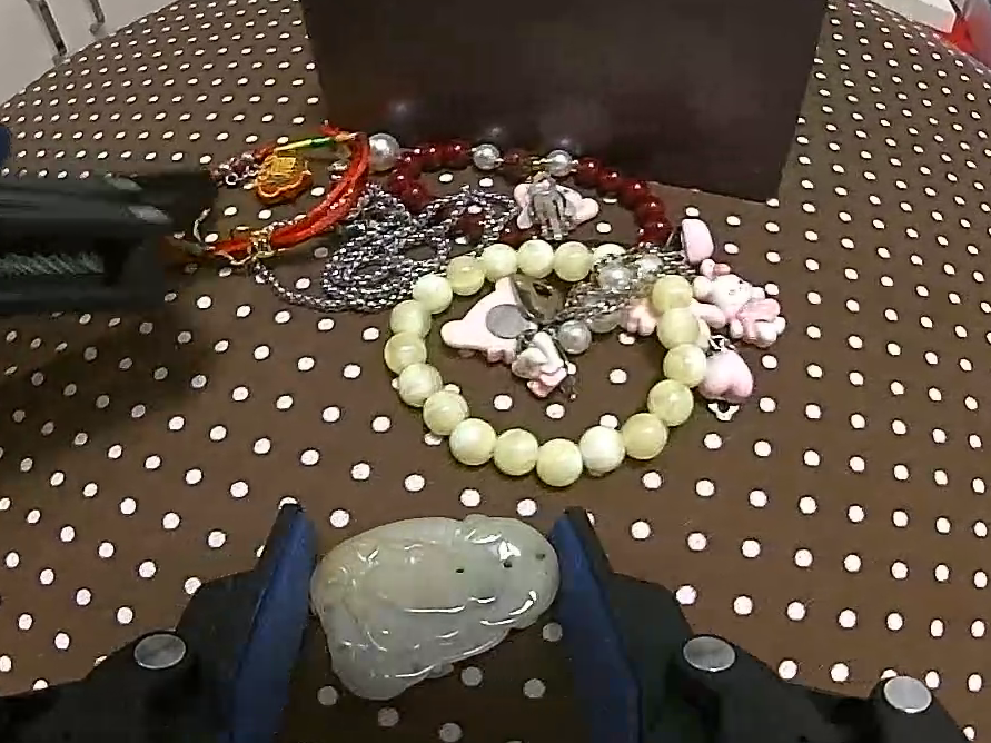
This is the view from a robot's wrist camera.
1. Compute the real length of the pale green jade pendant. Give it in mm. A rough figure will do. Digits only.
42
2. Measure how far the pale green jade pendant at (433, 600) and the dark grey divided box at (566, 19) are from each other. Give it in mm. A rough figure will do. Digits only.
137
3. How far does the camera sit from the dark grey divided box, in mm? A rough figure will do. Digits only.
155
4. Work out how far the pale green jade pendant is from the camera's viewpoint. Give it in mm. A rough figure will do. Digits only.
112
